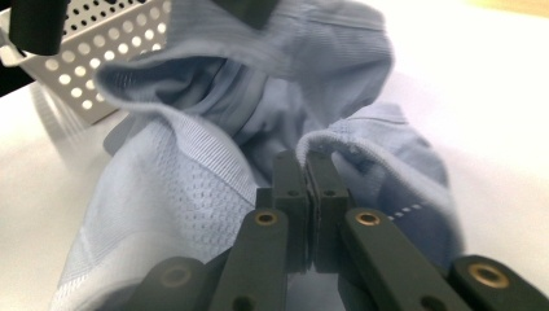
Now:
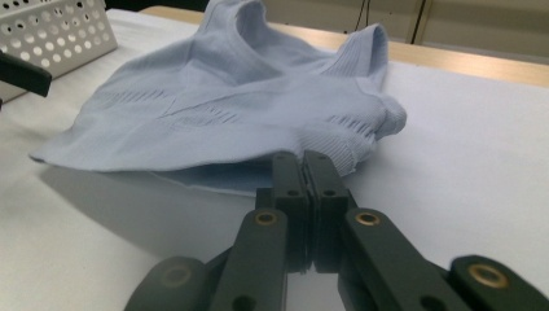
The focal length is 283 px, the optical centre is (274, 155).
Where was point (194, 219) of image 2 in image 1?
hidden
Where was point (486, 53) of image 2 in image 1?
out of view
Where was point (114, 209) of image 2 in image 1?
hidden
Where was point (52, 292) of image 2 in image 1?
out of view
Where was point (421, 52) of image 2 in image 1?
out of view
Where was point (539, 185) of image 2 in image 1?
out of view
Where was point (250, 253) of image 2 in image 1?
on the gripper
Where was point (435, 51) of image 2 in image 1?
out of view
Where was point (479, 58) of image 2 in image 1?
out of view
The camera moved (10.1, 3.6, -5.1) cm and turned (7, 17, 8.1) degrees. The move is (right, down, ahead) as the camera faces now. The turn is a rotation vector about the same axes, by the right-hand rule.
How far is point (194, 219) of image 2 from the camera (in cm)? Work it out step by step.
Same point in image 1: hidden, so can't triangulate
Estimated depth ≈ 20.3 cm
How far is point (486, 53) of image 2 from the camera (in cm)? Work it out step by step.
Same point in image 1: out of view, so can't triangulate
Estimated depth ≈ 121.0 cm
